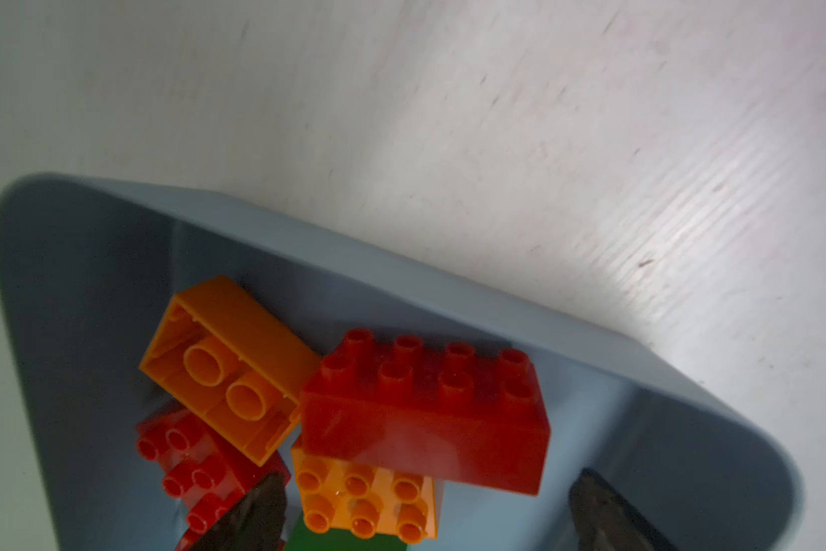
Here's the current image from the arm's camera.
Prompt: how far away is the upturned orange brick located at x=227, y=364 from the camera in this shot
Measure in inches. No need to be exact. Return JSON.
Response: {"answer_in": 4}

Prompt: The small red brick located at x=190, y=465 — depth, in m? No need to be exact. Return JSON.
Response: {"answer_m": 0.12}

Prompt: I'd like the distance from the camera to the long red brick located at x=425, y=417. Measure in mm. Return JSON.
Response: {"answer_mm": 88}

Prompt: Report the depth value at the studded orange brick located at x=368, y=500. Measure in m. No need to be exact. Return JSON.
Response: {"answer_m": 0.11}

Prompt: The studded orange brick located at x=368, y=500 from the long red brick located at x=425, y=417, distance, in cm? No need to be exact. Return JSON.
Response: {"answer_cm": 5}

